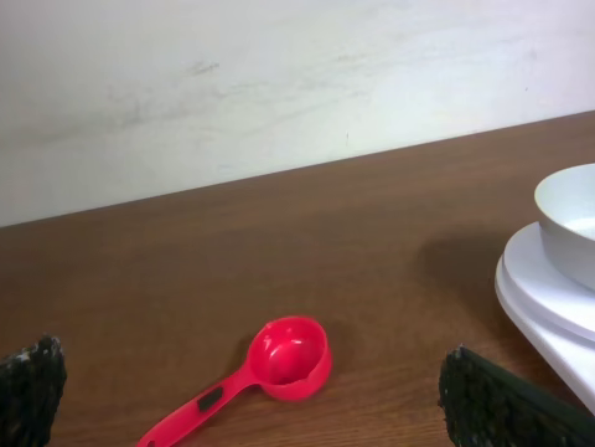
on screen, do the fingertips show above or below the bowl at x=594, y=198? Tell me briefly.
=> In the image, the fingertips are below the bowl at x=594, y=198.
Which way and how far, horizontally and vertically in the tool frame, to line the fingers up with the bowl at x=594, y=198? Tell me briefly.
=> The gripper should go 25 centimeters right and 4 centimeters down.
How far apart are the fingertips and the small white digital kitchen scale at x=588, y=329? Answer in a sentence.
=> Right now, the small white digital kitchen scale at x=588, y=329 is 25 centimeters from the gripper tips.
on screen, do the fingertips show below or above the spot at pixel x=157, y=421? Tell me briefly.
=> In the frame, the fingertips are above the spot at pixel x=157, y=421.
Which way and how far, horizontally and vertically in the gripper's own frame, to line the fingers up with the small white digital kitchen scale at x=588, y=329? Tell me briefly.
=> You'd move 20 centimeters right and 9 centimeters down.
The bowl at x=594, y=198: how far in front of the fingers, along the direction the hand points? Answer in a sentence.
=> Along the gripper's pointing direction, the bowl at x=594, y=198 lies ahead of the fingertips by 21 centimeters.
